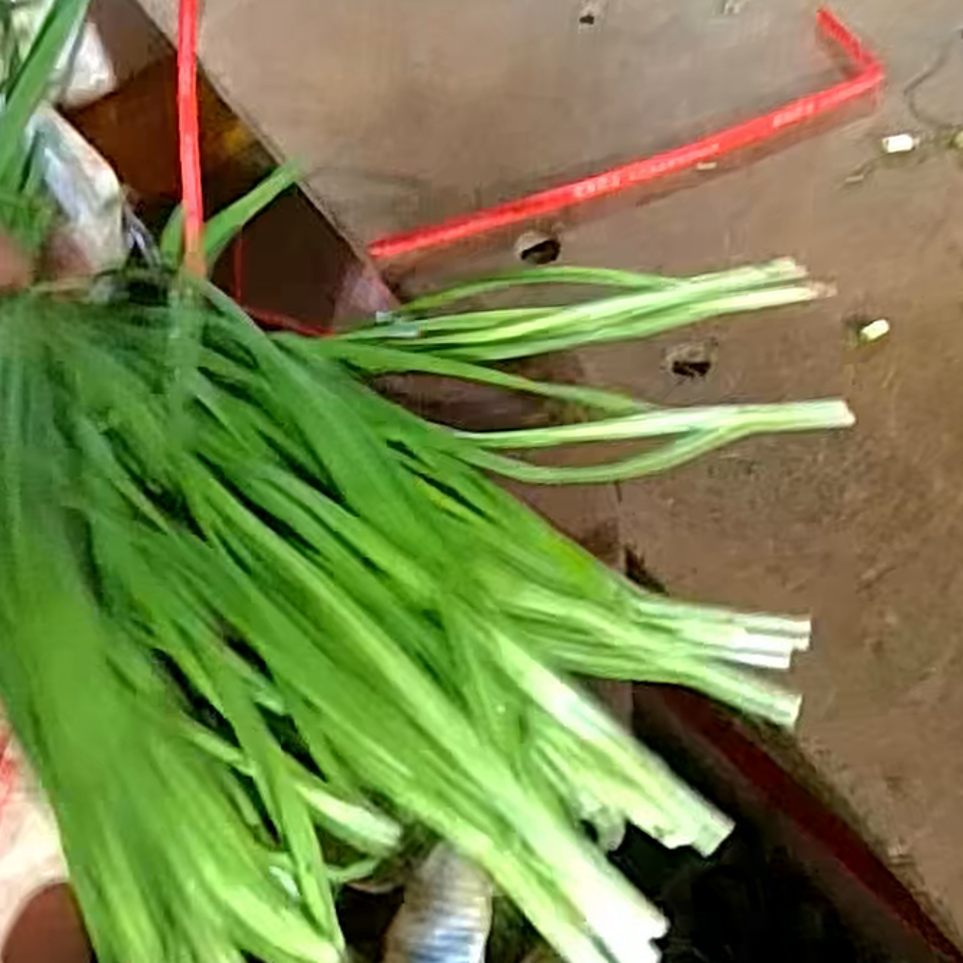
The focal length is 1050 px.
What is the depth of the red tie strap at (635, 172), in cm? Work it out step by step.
Edges: (384, 264), (851, 32)
Physical size ≈ 26.9 cm
Size in the image = sqrt((851 - 384)^2 + (264 - 32)^2) = 521 px
Distance = focal length * physical size / size in the image = 1050 * 26.9 / 521 = 54.2 cm
